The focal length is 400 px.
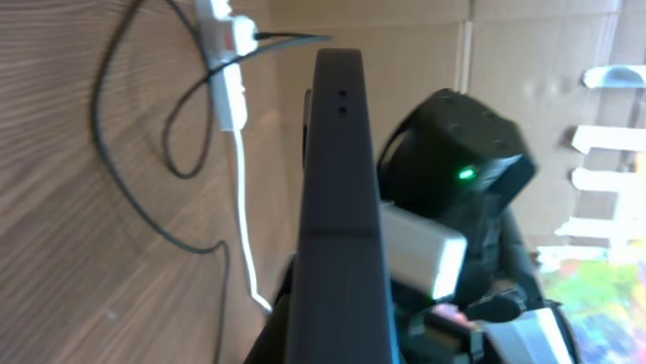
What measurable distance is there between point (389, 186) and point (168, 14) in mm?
317

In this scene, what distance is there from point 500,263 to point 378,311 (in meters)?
0.235

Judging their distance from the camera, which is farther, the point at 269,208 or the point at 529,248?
the point at 529,248

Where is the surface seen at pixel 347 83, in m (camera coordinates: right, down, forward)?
(0.007, -0.027, 0.110)

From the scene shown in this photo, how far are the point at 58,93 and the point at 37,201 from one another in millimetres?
71

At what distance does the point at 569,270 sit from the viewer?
111.8 centimetres

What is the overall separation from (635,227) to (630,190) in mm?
113

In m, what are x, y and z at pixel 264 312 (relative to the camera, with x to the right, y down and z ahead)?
(-0.115, 0.253, 0.784)

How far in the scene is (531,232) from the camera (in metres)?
1.078

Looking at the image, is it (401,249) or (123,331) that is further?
(123,331)

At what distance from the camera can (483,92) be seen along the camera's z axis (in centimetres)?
93.8

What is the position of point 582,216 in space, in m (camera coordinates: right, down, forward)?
(0.669, 0.088, 1.047)

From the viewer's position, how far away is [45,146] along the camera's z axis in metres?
0.243

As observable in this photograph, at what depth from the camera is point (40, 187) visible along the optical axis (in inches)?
9.38

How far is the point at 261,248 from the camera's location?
782 mm

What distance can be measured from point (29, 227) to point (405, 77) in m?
0.841

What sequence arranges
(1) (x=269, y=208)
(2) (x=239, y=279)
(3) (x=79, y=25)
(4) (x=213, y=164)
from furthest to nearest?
1. (1) (x=269, y=208)
2. (2) (x=239, y=279)
3. (4) (x=213, y=164)
4. (3) (x=79, y=25)

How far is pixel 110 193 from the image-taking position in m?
0.308

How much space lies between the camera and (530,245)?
3.590 ft

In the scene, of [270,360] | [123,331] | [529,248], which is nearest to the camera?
[270,360]

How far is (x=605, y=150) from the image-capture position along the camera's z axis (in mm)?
971

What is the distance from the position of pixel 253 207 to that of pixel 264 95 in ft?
0.816

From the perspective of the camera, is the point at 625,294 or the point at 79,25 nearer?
the point at 79,25
